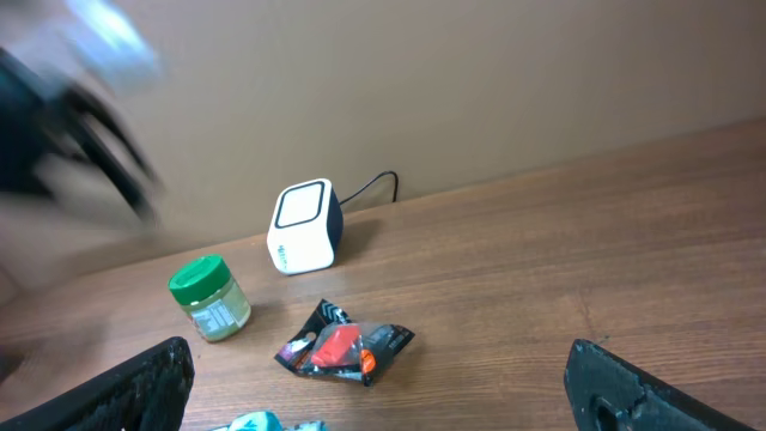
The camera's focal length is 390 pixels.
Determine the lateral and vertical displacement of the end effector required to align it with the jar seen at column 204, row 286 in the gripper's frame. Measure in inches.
7.7 left, 7.0 down
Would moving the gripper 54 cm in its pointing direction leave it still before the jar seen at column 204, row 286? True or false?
false
